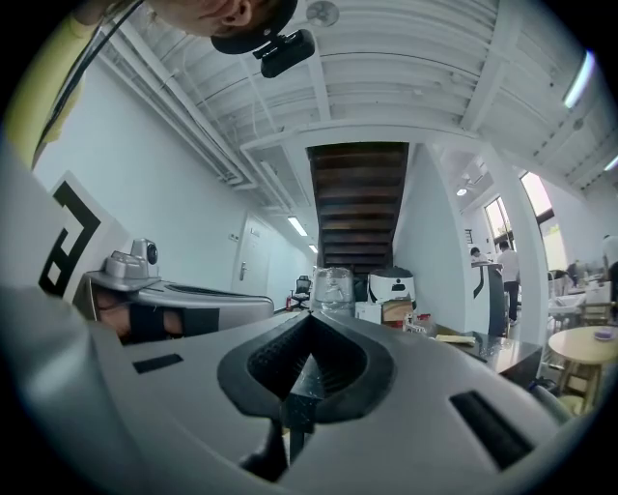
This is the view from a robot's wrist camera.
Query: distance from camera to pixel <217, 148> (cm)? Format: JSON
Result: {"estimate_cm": 145.2}
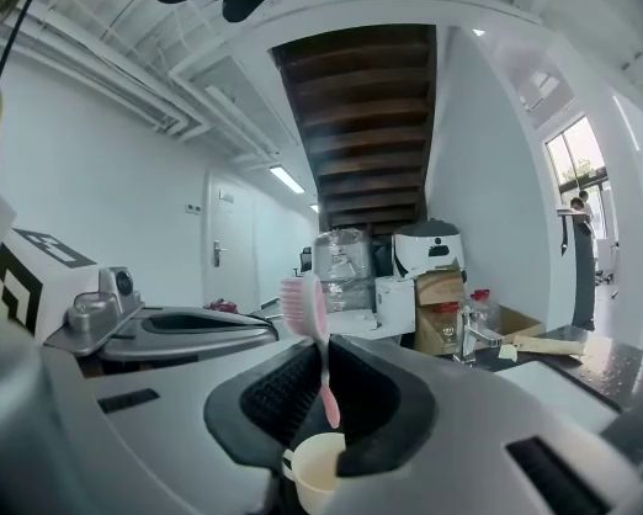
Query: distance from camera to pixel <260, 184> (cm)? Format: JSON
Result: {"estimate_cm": 312.9}
